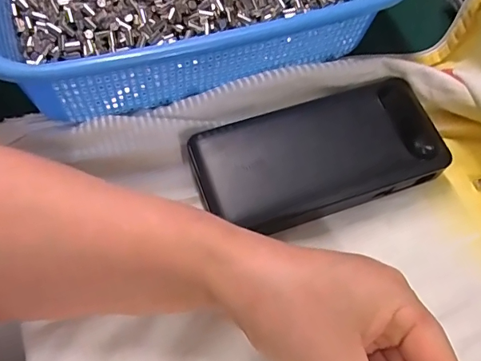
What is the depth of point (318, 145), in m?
0.280
